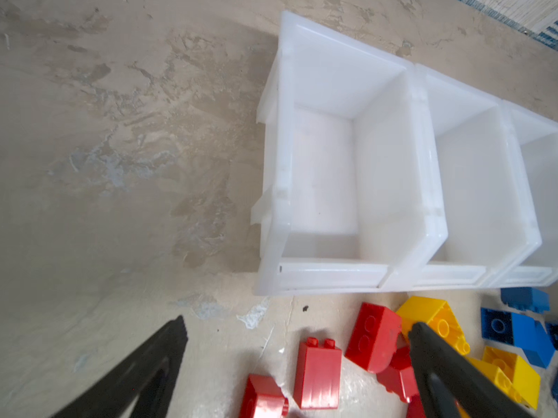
- If you moved straight from the lens to each object at the same pace, which trip, to the blue brick at x=520, y=298 or the red lego at x=318, y=366, would be quicker?
= the red lego
- Exchanging the red lego at x=318, y=366 with the blue brick at x=520, y=298, does the red lego at x=318, y=366 travel toward the image's left or right side?
= right
- For an observer way out past the red lego at x=318, y=366 and the blue brick at x=520, y=298, facing the camera, which would be the background object, the blue brick at x=520, y=298 or the red lego at x=318, y=366?
= the red lego
- In a horizontally flipped copy of this photo, which side of the red lego at x=318, y=366 would the blue brick at x=520, y=298 be on: left or right?
= left
